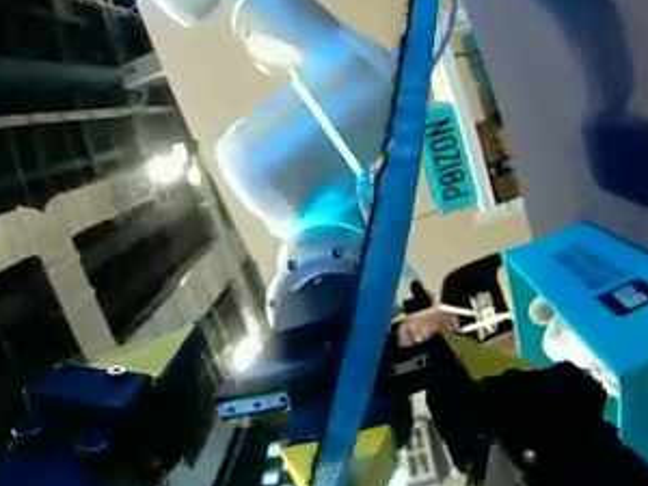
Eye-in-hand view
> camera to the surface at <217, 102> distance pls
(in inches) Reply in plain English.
From the viewpoint of this photo, the surface at <217, 102> is 83.2 in away.
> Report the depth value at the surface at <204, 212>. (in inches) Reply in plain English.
Looking through the camera, the surface at <204, 212> is about 240.2 in away.
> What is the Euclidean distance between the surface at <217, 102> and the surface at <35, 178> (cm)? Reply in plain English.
The segment joining the surface at <217, 102> and the surface at <35, 178> has a length of 300.9 cm.
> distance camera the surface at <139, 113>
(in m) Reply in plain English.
Seen from the camera, the surface at <139, 113> lies at a depth of 5.505 m.
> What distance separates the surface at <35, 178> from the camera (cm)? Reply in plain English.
The distance between the lens and the surface at <35, 178> is 393.5 cm.
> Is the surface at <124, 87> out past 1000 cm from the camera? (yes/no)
No.
